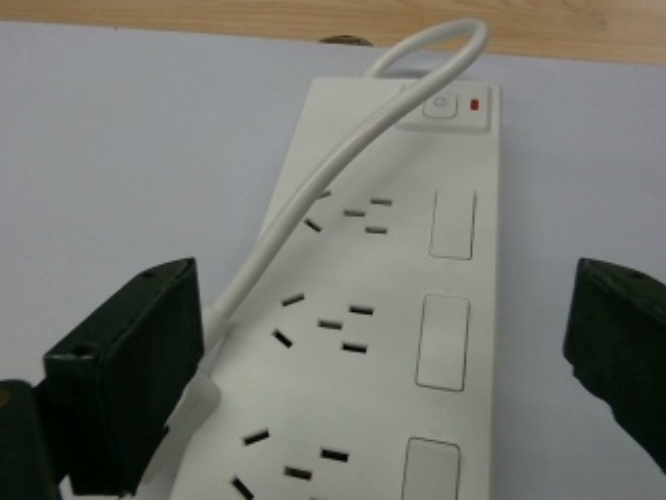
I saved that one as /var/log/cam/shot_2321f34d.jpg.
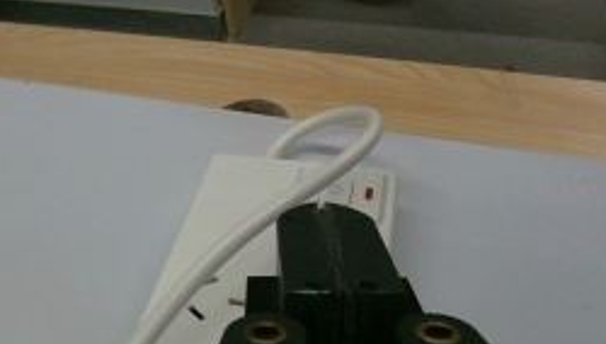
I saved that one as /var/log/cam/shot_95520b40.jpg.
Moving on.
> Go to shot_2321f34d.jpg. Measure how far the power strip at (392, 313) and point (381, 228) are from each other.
about 33 mm
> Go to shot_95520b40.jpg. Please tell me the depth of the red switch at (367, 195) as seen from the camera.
about 220 mm
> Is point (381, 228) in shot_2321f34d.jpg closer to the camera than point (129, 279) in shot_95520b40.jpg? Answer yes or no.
yes
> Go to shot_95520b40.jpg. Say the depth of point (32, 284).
about 226 mm
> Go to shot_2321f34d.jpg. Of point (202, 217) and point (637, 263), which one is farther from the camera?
point (202, 217)
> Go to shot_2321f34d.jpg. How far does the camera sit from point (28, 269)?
about 205 mm
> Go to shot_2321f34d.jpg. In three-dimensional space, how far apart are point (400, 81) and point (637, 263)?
about 123 mm
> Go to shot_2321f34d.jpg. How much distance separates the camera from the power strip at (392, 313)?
about 145 mm
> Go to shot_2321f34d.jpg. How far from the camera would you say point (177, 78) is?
about 265 mm
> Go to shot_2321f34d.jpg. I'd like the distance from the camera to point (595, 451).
about 138 mm
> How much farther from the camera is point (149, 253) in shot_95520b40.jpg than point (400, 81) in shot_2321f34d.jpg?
33 mm
